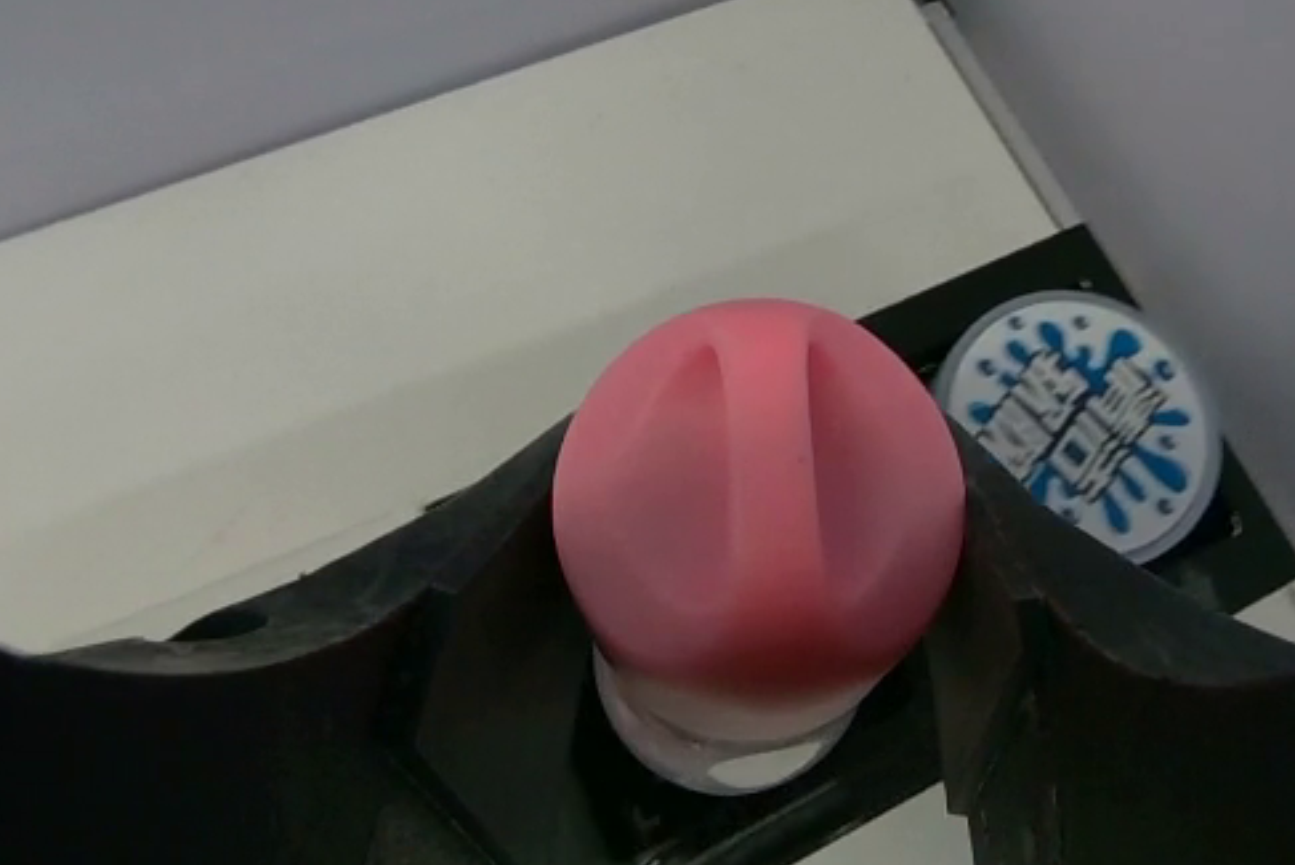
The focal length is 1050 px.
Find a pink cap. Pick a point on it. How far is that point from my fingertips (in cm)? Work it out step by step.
Where the fingertips would meet: at (758, 440), depth ≈ 14.9 cm
Pink cap: at (761, 488), depth ≈ 9.7 cm
Forward = object depth - fingertip depth = 9.7 - 14.9 = -5.2 cm
Right of the fingertips ≈ 0.2 cm
Down from the fingertips ≈ -0.2 cm
Total distance = √(forward² + right² + down²) = √((-5.2)² + 0.2² + (-0.2)²) = 5.2 cm
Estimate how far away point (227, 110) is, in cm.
39.9
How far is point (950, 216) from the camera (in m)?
0.440
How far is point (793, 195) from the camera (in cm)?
43.8
